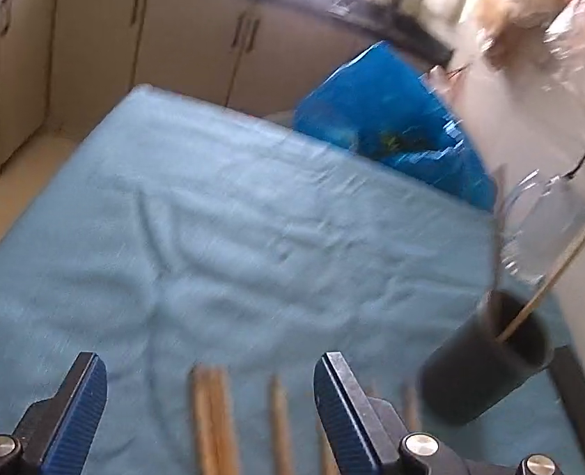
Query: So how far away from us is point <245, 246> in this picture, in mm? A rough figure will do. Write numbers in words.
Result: four hundred three millimetres
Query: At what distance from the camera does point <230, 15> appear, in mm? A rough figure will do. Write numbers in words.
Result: one thousand three hundred ten millimetres
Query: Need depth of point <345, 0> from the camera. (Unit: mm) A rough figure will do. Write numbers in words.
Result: one thousand seven hundred millimetres
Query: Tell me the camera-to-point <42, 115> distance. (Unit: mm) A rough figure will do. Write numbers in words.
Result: one thousand four hundred ninety-four millimetres
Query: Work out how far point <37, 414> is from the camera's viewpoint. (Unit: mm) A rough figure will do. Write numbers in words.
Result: seventy-six millimetres
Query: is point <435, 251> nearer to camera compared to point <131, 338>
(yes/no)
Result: no
